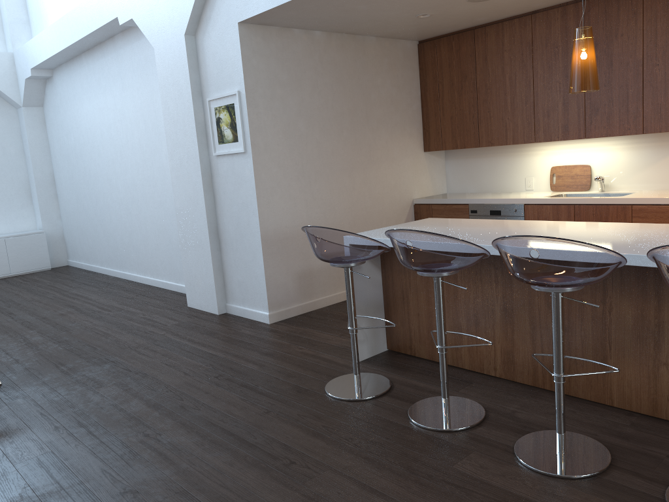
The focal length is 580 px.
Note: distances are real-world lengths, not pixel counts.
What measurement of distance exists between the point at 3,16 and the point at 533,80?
7.99 m

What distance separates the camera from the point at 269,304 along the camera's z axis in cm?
502

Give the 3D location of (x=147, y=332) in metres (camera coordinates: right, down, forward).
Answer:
(-1.64, 0.72, 5.10)

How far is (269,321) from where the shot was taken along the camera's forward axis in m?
5.02

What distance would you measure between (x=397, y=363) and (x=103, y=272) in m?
5.90

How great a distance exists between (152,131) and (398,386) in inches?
175

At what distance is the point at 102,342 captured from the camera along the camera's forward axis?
492cm

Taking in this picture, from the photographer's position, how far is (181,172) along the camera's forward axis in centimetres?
555

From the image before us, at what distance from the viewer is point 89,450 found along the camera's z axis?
9.80ft

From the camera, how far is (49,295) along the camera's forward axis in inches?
281

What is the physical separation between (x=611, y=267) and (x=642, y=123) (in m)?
2.95

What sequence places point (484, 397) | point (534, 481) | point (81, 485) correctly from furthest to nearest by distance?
1. point (484, 397)
2. point (81, 485)
3. point (534, 481)

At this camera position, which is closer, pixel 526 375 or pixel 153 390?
pixel 526 375

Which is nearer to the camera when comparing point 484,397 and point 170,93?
point 484,397

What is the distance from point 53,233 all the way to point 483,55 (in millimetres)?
7231

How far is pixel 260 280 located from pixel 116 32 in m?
3.68

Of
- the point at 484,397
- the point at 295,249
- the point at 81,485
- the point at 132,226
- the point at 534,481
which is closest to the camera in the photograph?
the point at 534,481

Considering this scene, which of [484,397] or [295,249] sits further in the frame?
[295,249]

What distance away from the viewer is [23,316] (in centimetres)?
614

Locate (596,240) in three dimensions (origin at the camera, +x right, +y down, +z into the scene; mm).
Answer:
(1301, -53, 2875)

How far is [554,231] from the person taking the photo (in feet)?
10.7

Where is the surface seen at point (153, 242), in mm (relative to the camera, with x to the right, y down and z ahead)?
(-2183, -106, 6978)

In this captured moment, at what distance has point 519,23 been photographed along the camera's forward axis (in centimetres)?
524
